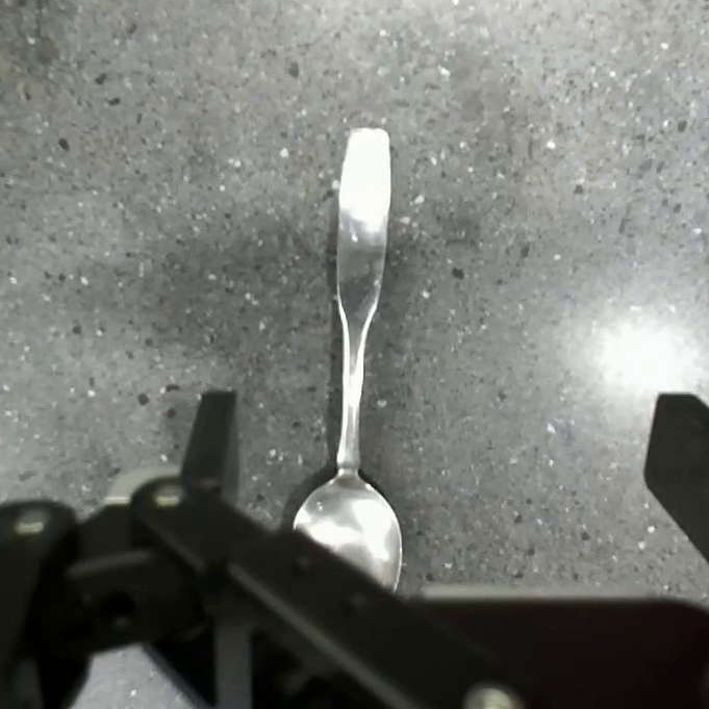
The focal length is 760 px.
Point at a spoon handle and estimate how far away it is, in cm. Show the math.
Position in the image: (368, 181)
Edges: (342, 473), (369, 129)
Apparent size = √((369 - 342)² + (473 - 129)²) = 345 px
Real size ≈ 11.1 cm
Depth = focal length × real size / apparent size = 760 × 11.1 / 345 = 24.5 cm
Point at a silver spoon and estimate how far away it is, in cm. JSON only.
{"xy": [345, 517], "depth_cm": 26.4}
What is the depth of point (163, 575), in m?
0.107
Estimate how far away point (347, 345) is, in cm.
24.3
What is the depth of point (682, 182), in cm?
22.6
